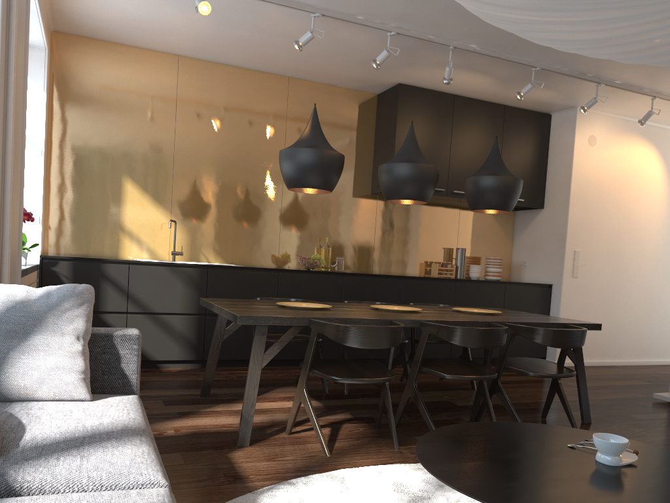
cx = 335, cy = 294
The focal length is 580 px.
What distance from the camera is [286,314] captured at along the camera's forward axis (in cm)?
316

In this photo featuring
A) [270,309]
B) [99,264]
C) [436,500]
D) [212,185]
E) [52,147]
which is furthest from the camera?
[212,185]

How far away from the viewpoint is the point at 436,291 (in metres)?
5.81

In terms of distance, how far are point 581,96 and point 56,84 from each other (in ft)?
16.2

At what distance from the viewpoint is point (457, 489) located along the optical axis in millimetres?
1337

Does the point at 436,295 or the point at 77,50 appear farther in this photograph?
the point at 436,295

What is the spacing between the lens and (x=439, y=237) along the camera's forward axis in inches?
260

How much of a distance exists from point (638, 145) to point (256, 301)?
16.6 feet

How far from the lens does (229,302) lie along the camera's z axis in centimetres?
365

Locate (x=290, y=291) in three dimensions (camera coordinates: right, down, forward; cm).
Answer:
(-40, -4, 520)

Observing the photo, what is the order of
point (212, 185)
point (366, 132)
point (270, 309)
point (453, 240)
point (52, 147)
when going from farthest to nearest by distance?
point (453, 240) → point (366, 132) → point (212, 185) → point (52, 147) → point (270, 309)

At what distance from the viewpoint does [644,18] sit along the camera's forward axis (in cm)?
104

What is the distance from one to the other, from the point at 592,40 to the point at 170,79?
15.9 ft

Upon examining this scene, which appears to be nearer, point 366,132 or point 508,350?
point 508,350

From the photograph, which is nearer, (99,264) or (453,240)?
(99,264)

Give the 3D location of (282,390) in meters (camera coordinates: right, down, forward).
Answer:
(-0.39, 0.71, 4.33)

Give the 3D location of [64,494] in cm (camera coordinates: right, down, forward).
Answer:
(-61, 45, 130)

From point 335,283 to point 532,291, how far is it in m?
2.32

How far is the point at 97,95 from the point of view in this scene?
16.7 feet

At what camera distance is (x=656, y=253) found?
22.3 feet

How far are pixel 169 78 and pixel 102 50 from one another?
1.96 ft

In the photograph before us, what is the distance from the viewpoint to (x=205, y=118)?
18.0 ft

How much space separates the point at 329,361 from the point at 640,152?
17.0 ft
